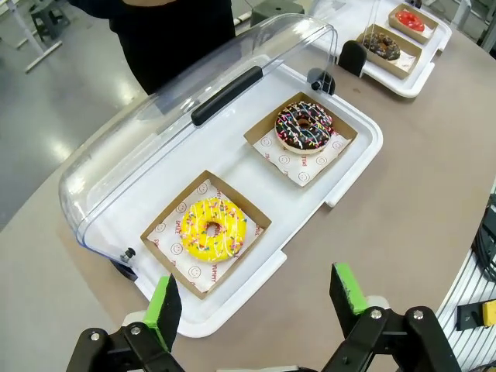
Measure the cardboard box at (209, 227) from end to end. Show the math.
True size ≈ 15.1 cm
Edge pixels: (169, 271), (240, 193)
Apparent size = sqrt((240 - 169)^2 + (271 - 193)^2) = 105 px
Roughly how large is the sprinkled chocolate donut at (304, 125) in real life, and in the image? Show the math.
True size ≈ 9.2 cm
Edge pixels: (275, 127), (332, 127)
Apparent size = 332 - 275 = 57 px
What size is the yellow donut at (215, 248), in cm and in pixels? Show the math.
True size ≈ 9.1 cm
Edge pixels: (180, 229), (246, 229)
Apparent size = 246 - 180 = 66 px
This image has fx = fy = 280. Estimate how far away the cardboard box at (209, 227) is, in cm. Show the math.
Distance = focal length * true size / apparent size = 280 * 15.1 / 105 = 40.3 cm
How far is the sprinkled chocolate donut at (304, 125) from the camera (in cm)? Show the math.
Distance = focal length * true size / apparent size = 280 * 9.2 / 57 = 45.2 cm
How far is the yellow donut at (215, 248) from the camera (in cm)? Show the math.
Distance = focal length * true size / apparent size = 280 * 9.1 / 66 = 38.6 cm
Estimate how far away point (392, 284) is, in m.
0.37
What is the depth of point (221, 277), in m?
0.37
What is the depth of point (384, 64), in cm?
51.1
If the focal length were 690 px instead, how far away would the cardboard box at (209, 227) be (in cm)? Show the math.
Distance = focal length * true size / apparent size = 690 * 15.1 / 105 = 99.2 cm
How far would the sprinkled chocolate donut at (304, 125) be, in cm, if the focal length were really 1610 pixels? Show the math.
Distance = focal length * true size / apparent size = 1610 * 9.2 / 57 = 259.9 cm
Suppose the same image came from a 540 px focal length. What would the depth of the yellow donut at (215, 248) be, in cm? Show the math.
Distance = focal length * true size / apparent size = 540 * 9.1 / 66 = 74.5 cm
